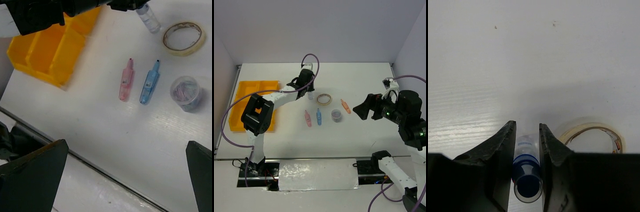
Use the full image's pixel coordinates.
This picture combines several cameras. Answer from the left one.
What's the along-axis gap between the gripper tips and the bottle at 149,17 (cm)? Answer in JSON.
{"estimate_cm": 41.7}
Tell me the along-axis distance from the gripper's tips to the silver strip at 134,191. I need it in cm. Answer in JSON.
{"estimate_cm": 9.7}
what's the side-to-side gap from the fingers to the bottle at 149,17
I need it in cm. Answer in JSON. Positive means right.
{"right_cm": 3.9}
